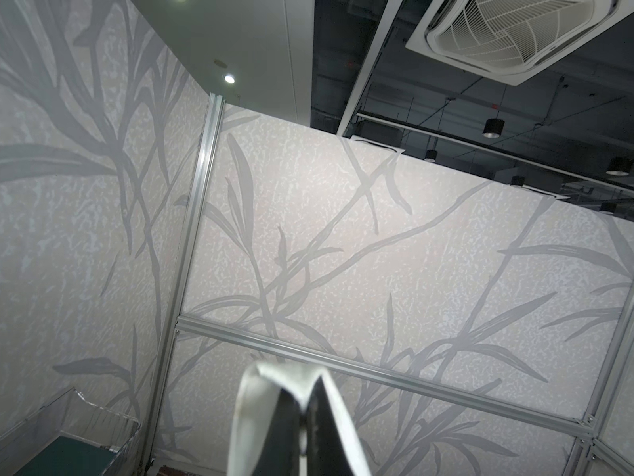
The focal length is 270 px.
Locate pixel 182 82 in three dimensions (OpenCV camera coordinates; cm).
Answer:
(-26.9, -28.9, 51.5)

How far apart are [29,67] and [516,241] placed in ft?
3.21

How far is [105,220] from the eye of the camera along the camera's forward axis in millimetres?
398

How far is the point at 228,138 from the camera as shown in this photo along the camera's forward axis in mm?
682

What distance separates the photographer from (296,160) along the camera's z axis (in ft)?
2.29

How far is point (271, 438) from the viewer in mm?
66

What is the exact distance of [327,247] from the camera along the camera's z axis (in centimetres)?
72.9

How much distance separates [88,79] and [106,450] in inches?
19.71

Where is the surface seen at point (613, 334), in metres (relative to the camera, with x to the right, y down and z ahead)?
(0.833, 0.255, 0.796)

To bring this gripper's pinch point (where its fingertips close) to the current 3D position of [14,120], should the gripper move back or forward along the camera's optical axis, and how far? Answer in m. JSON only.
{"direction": "forward", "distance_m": 0.150}

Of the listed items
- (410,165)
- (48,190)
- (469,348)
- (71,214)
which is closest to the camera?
(48,190)

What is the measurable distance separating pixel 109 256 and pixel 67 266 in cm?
7.9

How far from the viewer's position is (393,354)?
2.530 ft

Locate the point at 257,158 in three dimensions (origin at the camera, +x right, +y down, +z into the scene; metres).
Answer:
(-0.158, -0.195, 0.692)

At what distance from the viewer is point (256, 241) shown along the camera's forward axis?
2.348 ft

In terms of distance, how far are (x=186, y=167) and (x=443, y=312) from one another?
2.510 ft

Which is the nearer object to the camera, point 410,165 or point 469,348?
point 410,165

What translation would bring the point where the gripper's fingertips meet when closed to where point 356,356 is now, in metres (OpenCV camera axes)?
(0.114, 0.264, 0.672)

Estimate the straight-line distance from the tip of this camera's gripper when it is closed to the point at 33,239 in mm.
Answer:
382

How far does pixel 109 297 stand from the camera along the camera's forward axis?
17.75 inches

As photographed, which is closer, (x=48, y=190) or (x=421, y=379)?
(x=48, y=190)

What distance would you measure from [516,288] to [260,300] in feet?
2.33

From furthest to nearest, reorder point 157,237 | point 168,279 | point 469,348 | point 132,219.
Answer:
point 469,348
point 168,279
point 157,237
point 132,219

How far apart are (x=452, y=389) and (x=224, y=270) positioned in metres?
0.72

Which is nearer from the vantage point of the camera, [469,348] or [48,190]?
[48,190]

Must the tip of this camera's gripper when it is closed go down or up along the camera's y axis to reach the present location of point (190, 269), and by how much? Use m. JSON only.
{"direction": "down", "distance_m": 0.030}

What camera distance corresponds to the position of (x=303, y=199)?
0.71m
